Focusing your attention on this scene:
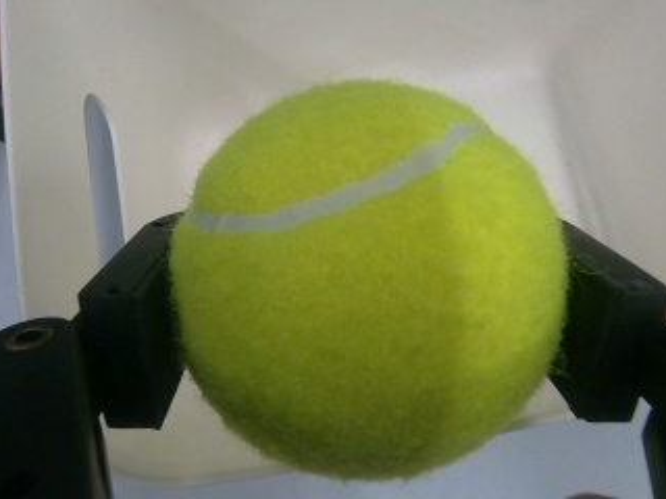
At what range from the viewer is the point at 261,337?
0.062 meters

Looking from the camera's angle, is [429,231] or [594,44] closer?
[429,231]

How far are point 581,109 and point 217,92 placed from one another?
20.6 cm

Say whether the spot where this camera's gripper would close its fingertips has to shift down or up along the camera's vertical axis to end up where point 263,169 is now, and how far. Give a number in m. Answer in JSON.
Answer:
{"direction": "up", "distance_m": 0.018}

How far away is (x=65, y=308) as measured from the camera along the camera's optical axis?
0.113 metres

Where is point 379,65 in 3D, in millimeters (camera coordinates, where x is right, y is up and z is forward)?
(27, 106, 260)

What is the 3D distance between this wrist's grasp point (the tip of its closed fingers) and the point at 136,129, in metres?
0.138

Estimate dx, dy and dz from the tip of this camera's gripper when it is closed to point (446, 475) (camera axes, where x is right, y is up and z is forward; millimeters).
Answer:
(54, -112, 125)

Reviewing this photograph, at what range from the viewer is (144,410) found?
2.96 inches

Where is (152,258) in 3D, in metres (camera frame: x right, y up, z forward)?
(-0.033, -0.002, 0.081)

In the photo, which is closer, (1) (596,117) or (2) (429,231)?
(2) (429,231)

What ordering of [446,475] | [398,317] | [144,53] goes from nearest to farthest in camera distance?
[398,317], [144,53], [446,475]

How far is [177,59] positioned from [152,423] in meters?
0.185

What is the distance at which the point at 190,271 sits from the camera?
7.1cm

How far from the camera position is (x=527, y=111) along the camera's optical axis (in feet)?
0.897

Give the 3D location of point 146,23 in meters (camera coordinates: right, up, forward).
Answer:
(-0.078, 0.095, 0.186)

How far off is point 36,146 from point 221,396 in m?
0.099

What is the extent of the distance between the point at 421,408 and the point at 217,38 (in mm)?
208

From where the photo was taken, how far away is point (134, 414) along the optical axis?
0.248 feet

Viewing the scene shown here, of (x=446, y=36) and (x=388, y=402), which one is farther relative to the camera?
(x=446, y=36)

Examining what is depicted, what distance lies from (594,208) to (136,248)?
25.6cm

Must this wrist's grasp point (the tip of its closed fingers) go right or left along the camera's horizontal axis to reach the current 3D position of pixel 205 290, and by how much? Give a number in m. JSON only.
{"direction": "left", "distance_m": 0.025}

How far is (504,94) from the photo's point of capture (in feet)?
0.904

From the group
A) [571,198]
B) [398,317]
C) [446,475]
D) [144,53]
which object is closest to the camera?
[398,317]

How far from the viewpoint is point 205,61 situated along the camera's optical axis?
0.222 meters

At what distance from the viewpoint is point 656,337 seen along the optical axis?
0.075 meters

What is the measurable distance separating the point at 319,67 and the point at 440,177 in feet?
0.693
